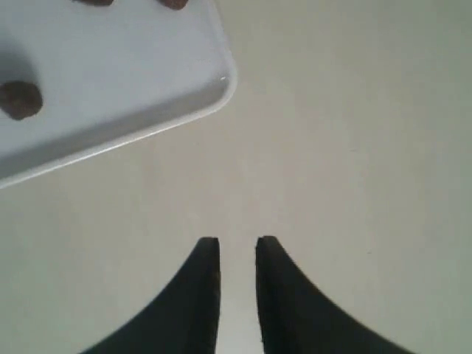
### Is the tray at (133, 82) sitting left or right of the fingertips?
left

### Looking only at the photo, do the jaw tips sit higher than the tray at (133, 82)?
no

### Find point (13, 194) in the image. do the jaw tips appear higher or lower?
lower

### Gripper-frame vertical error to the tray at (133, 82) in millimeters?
up 35mm

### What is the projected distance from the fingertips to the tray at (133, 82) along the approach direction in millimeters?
175mm

